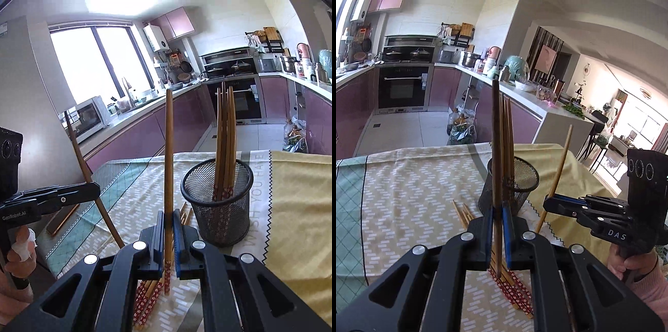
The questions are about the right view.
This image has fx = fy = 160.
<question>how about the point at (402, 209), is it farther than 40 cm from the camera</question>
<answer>No.</answer>
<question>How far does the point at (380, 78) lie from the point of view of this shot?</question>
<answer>141.3 cm.</answer>
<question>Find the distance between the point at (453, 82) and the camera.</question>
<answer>205.9 cm.</answer>
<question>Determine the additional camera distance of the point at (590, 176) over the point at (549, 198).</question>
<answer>33.9 cm.</answer>
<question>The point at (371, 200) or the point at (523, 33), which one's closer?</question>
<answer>The point at (371, 200).</answer>
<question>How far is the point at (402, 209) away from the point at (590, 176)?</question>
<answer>58.5 cm.</answer>
